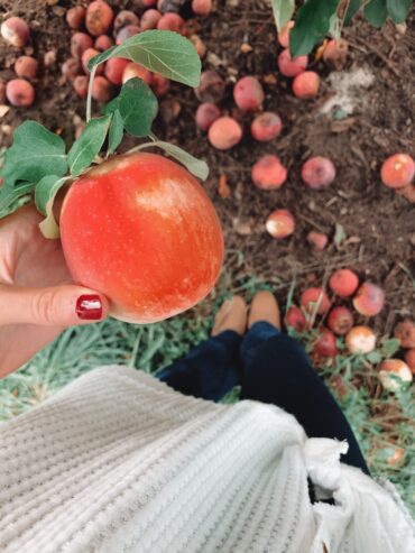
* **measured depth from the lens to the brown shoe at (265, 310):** 1.6 m.
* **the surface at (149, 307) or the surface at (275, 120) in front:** The surface at (149, 307).
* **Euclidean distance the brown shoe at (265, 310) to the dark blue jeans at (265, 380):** 0.2 m.
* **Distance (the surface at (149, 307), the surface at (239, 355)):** 0.7 m.
